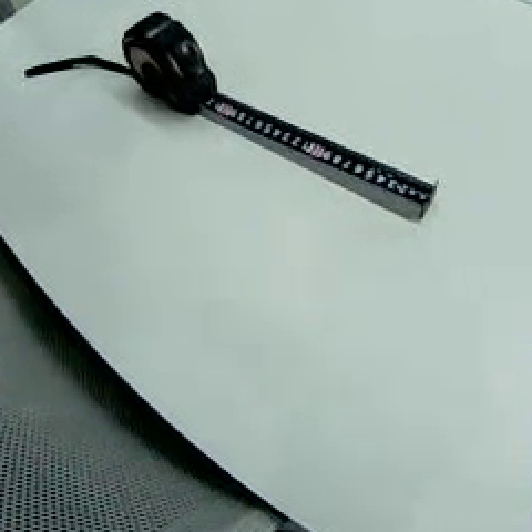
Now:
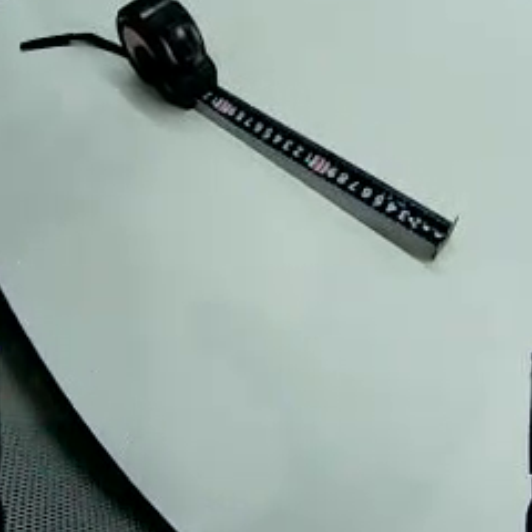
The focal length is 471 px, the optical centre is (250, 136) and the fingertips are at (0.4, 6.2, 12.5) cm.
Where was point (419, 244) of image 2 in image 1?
[408, 207]
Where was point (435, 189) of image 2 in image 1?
[417, 163]
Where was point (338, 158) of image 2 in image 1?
[330, 143]
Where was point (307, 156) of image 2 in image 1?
[304, 144]
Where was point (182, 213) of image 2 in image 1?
[200, 204]
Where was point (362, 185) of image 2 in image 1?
[354, 163]
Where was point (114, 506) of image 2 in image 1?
[164, 472]
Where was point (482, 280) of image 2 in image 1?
[468, 242]
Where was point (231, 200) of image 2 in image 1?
[241, 188]
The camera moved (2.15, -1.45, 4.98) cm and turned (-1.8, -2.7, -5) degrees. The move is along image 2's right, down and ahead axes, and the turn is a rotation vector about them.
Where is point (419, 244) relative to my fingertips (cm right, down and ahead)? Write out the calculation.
Match in image 1: (408, 207)
Lens distortion: too large to triangulate
Depth by eye: about 27.2 cm
Right of the camera: about 10.4 cm
Down from the camera: about 6.7 cm
Offset = (right, down, depth) - fingertips = (10.4, 6.7, 27.2) - (0.4, 6.2, 12.5) = (10.0, 0.5, 14.7) cm
Would the fingertips close on that exact spot? no
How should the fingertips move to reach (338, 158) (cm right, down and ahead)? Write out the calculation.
Match in image 1: (330, 143)
Lens distortion: small
With the camera's turn undone = (330, 143) rotated by (1.8, 2.7, 5) degrees = (353, 136)
Parallax in y = 136 - 158 = -22 px
Pixels from centre = 136 - 136 = 0 px
Depth = (focal length * move down - pixels from centre * move ahead) / parallax = (471 * (-1.45) - 0 * 4.98) / (-22) = (-682.95 - 0) / (-22) = -682.95 / (-22) = 31.0 cm
Right of the camera = (x - centre x) * depth / focal length = (338 - 250) * 31.0 / 471 = 5.8 cm
Down from the camera = (y - centre y) * depth / focal length = (158 - 136) * 31.0 / 471 = 1.4 cm
Offset = (right, down, depth) - fingertips = (5.8, 1.4, 31.0) - (0.4, 6.2, 12.5) = (5.4, -4.8, 18.5) cm
Would the fingertips close on that exact spot? no
